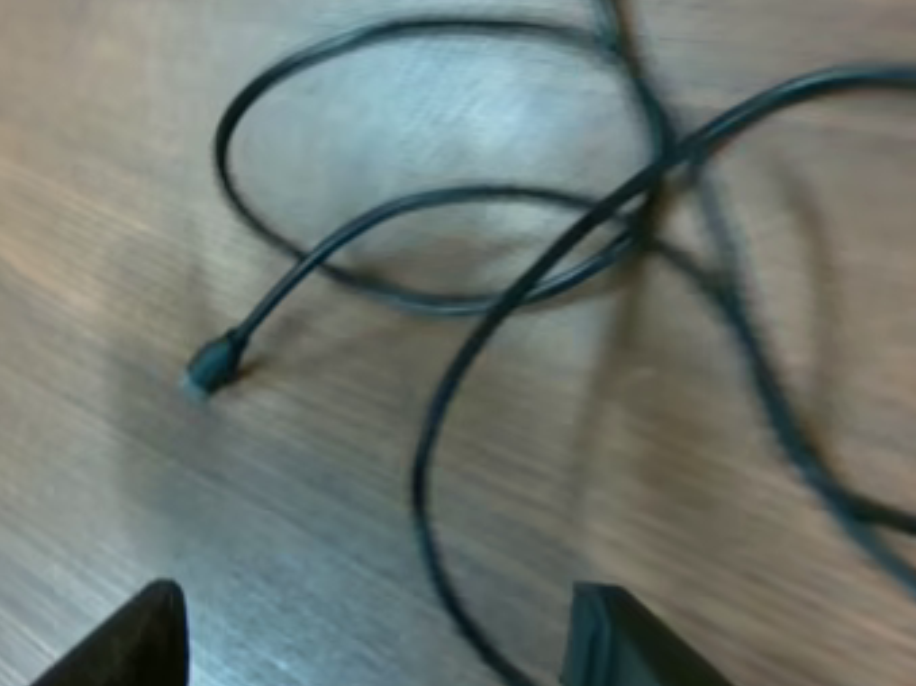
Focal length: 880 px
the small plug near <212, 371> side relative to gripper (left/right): left
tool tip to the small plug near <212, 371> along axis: 13 centimeters
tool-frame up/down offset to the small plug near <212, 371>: 4 centimeters down
